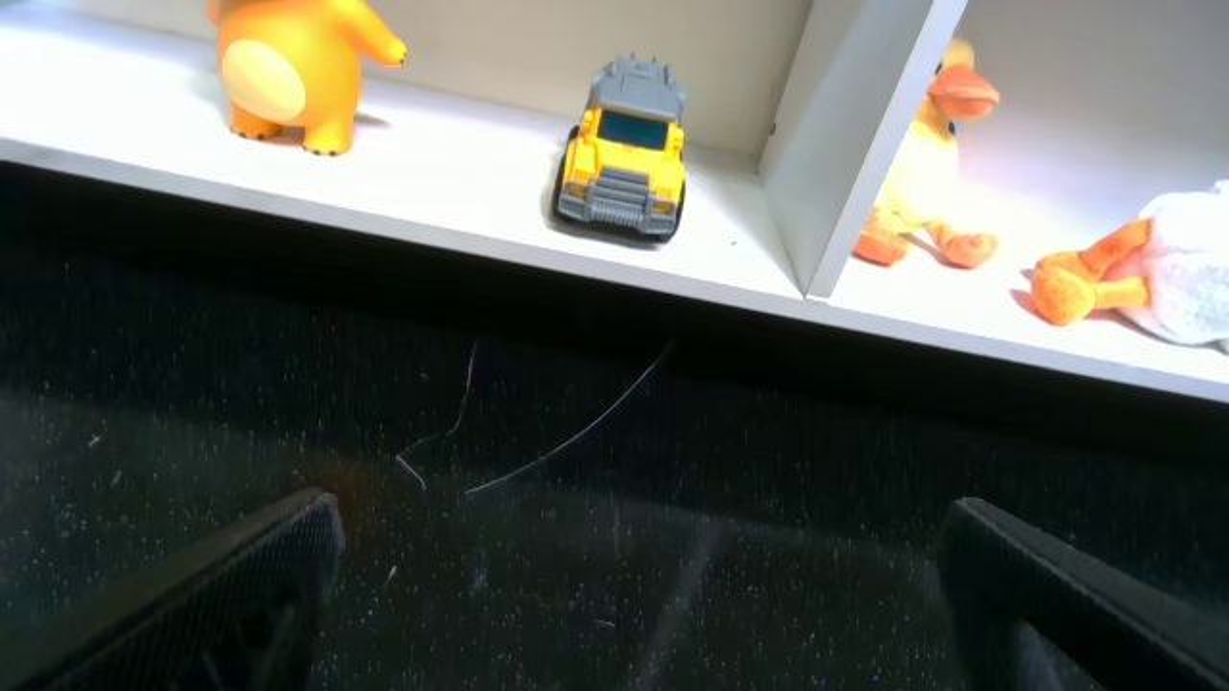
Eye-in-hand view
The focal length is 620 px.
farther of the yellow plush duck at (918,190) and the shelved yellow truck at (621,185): The yellow plush duck
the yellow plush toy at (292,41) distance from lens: 28.5 cm
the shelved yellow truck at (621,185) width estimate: 5.4 cm
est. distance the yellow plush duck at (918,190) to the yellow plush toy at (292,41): 32.9 cm
